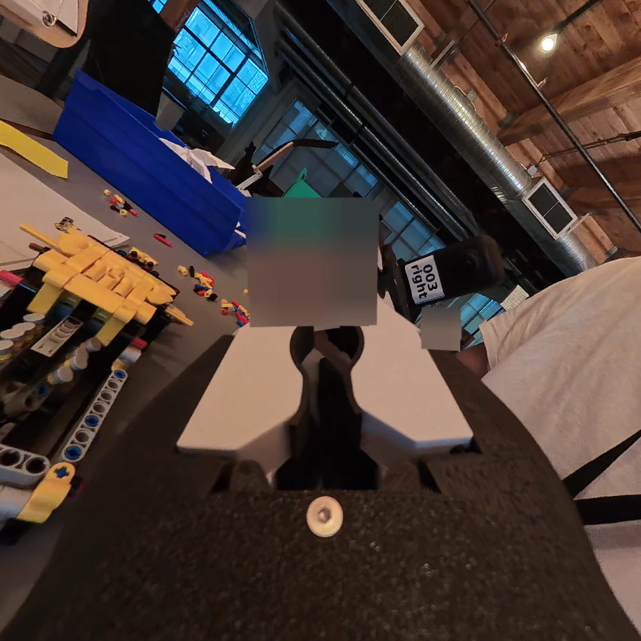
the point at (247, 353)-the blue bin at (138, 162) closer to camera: The point at (247, 353).
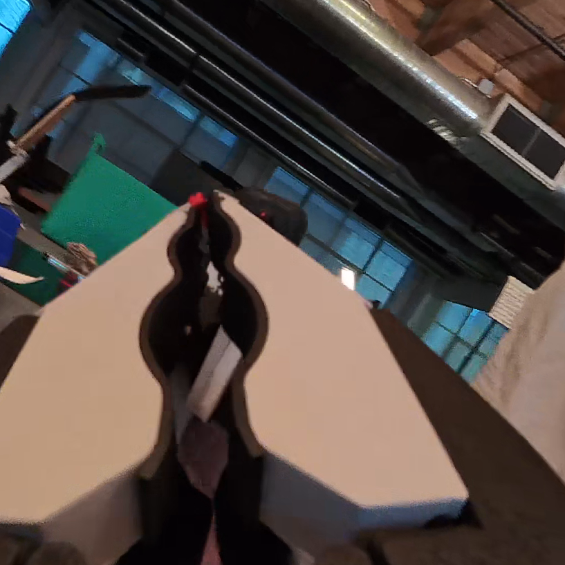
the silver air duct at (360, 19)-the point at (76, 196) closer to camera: The point at (76, 196).
